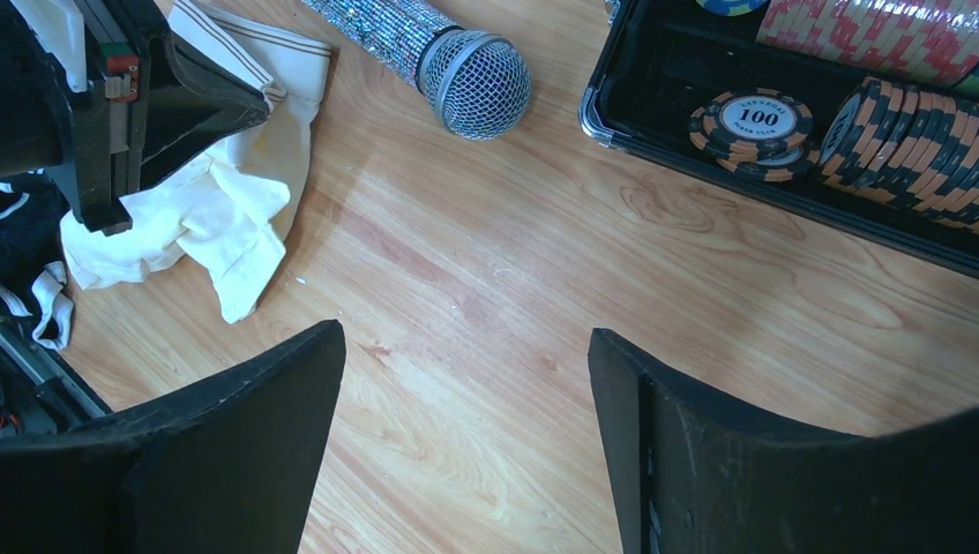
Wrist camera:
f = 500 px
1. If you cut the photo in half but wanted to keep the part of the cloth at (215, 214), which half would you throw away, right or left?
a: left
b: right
b
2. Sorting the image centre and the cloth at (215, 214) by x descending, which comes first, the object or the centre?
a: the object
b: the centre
b
